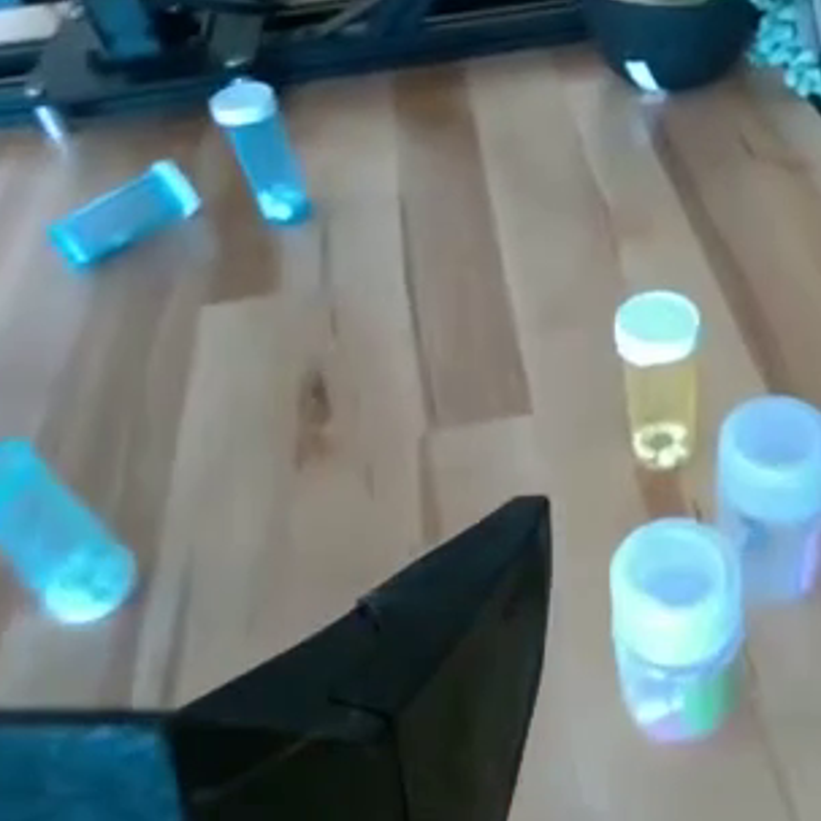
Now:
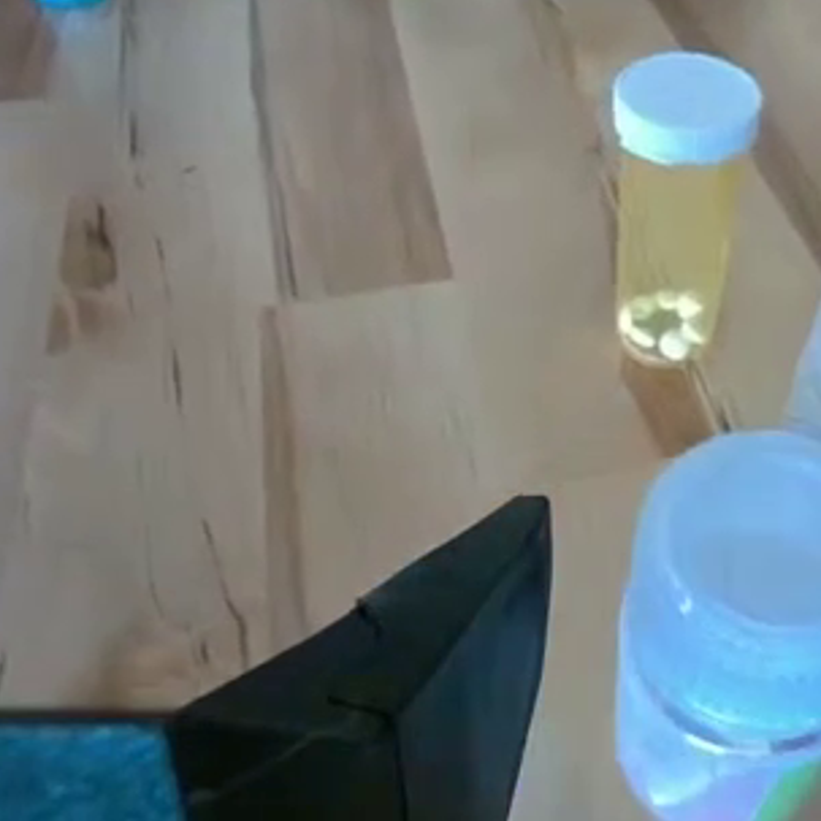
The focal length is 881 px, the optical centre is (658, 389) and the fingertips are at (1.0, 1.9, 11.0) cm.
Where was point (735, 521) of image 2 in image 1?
[654, 565]
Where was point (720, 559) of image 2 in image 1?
[645, 583]
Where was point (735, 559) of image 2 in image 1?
[653, 583]
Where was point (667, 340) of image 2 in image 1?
[663, 453]
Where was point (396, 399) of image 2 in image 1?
[497, 492]
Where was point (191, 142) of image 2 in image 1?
[368, 323]
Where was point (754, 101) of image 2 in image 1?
[698, 325]
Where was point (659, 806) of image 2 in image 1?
[644, 719]
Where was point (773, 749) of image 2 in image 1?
[686, 674]
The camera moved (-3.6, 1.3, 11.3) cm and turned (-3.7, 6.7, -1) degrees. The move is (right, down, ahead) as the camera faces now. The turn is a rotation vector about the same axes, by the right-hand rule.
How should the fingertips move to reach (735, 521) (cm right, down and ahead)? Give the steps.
Same point in image 1: (654, 565)
Lens distortion: small
Corrected for the turn = (654, 565) rotated by (3.7, -6.7, 1) degrees = (548, 507)
Shift in x = 548 - 735 = -187 px
Pixels from centre = 548 - 658 = -110 px
Depth = (focal length * move right - pixels from centre * move ahead) / shift = (881 * (-3.6) - (-110) * 11.3) / (-187) = (-3171.6 - (-1243)) / (-187) = -1928.6 / (-187) = 10.3 cm
Right of the camera = (x - centre x) * depth / focal length = (735 - 658) * 10.3 / 881 = 0.9 cm
Down from the camera = (y - centre y) * depth / focal length = (521 - 389) * 10.3 / 881 = 1.5 cm
From the fingertips = (right, down, depth) - fingertips = (0.9, 1.5, 10.3) - (1.0, 1.9, 11.0) = (-0.1, -0.4, -0.7) cm
Would closing now pinch that exact spot? yes
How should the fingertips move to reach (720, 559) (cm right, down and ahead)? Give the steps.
Same point in image 1: (645, 583)
Lens distortion: small
Corrected for the turn = (645, 583) rotated by (3.7, -6.7, 1) degrees = (539, 524)
Shift in x = 539 - 720 = -181 px
Pixels from centre = 539 - 658 = -119 px
Depth = (focal length * move right - pixels from centre * move ahead) / shift = (881 * (-3.6) - (-119) * 11.3) / (-181) = (-3171.6 - (-1344.7)) / (-181) = -1826.9 / (-181) = 10.1 cm
Right of the camera = (x - centre x) * depth / focal length = (720 - 658) * 10.1 / 881 = 0.7 cm
Down from the camera = (y - centre y) * depth / focal length = (559 - 389) * 10.1 / 881 = 1.9 cm
From the fingertips = (right, down, depth) - fingertips = (0.7, 1.9, 10.1) - (1.0, 1.9, 11.0) = (-0.3, 0.0, -0.9) cm
Would closing now pinch that exact spot? yes
